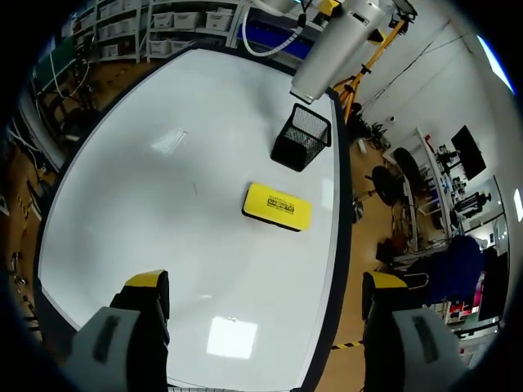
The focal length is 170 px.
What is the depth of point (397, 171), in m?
2.14
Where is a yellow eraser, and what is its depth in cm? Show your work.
Pixel: (270, 206)
Endpoints: (246, 197), (310, 218)
Apparent size = √((310 - 246)² + (218 - 197)²) = 67 px
Physical size ≈ 11.0 cm
Depth = focal length × physical size / apparent size = 170 × 11.0 / 67 = 27.9 cm
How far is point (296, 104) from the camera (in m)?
0.27
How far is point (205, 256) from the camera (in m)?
0.23
